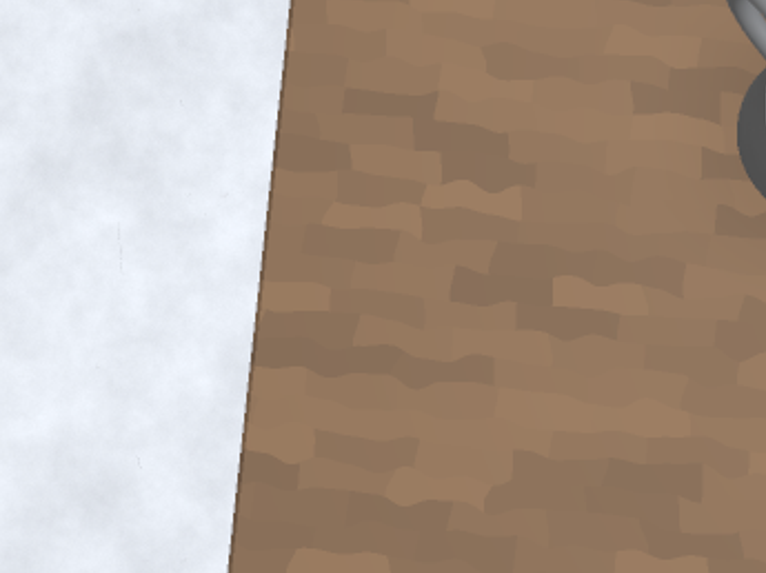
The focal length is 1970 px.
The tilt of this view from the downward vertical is 4 deg.
